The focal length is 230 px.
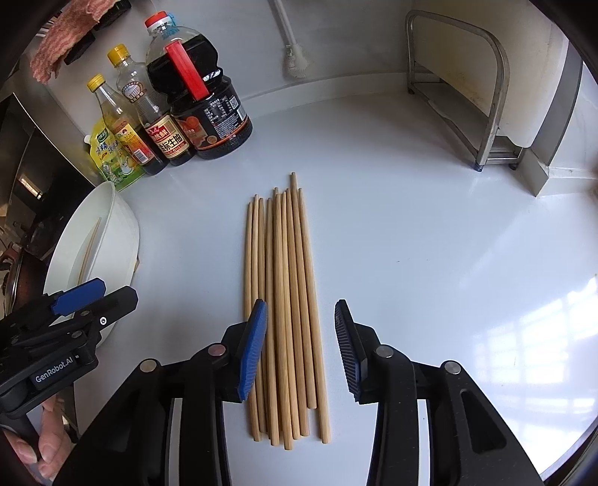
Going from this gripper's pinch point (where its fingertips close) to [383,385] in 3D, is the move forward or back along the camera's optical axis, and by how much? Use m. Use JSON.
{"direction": "back", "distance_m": 0.067}

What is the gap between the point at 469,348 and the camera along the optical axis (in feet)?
0.44

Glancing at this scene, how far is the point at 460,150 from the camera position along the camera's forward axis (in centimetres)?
22.0

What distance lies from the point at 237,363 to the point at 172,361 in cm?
17.5

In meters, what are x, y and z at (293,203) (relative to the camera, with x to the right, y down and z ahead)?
(-0.007, -0.053, 0.234)

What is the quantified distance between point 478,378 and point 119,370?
0.39 m

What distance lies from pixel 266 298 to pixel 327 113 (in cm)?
29.2

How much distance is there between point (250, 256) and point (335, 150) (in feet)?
0.55

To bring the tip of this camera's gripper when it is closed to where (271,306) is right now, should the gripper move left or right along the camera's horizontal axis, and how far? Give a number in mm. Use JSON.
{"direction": "left", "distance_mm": 25}

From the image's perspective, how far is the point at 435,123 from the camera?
0.821 ft

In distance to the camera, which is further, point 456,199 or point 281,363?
point 456,199

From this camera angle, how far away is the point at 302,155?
272 mm

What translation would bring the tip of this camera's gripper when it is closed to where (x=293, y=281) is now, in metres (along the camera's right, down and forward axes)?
(-0.007, -0.014, 0.065)

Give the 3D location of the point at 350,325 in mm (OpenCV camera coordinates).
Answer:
(21, 30, 93)

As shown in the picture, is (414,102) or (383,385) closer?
(383,385)

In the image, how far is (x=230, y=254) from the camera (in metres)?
0.23

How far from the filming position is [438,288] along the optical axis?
0.539 feet

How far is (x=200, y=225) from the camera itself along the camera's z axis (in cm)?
26.2

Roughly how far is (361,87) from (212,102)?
0.24m

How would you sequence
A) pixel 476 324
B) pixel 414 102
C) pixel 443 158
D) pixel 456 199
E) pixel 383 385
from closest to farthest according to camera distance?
pixel 383 385 < pixel 476 324 < pixel 456 199 < pixel 443 158 < pixel 414 102

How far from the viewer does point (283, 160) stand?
0.907 feet

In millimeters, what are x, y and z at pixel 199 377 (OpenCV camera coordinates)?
(-33, 40, 62)

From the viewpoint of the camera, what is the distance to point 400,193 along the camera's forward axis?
213 mm

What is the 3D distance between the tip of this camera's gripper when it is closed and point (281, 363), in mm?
58

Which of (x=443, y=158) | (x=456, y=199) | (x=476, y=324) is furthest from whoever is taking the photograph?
(x=443, y=158)

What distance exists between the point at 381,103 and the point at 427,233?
0.816 ft

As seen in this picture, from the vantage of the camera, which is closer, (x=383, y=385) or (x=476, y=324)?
(x=383, y=385)
